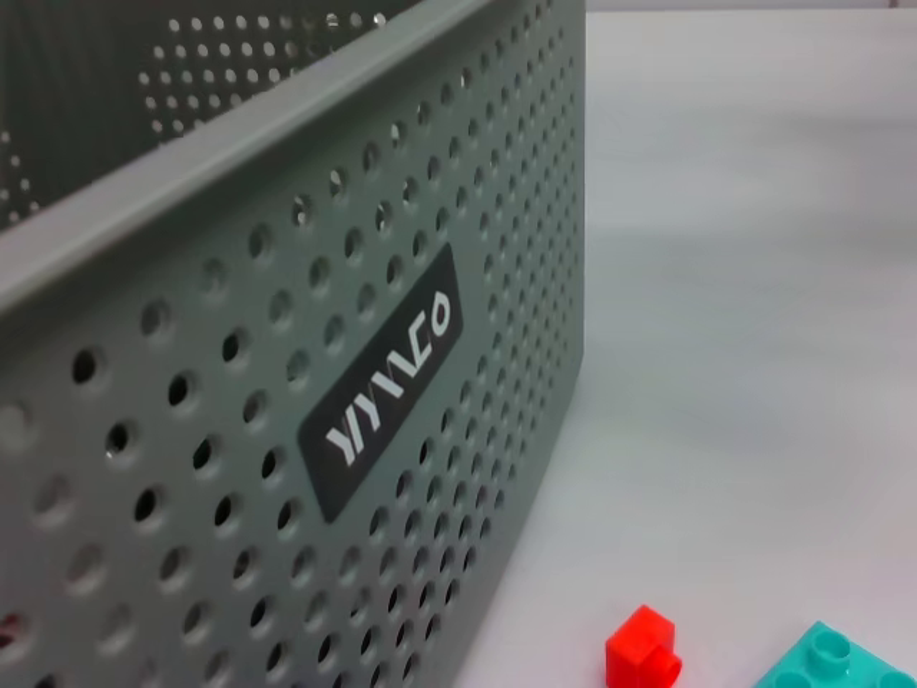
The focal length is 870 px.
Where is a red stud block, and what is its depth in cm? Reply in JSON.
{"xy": [641, 660], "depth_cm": 20.6}
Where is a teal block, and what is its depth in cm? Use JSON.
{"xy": [823, 660], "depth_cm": 20.5}
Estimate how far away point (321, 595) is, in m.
0.145
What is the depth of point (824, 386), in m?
0.307
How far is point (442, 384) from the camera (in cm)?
17.5
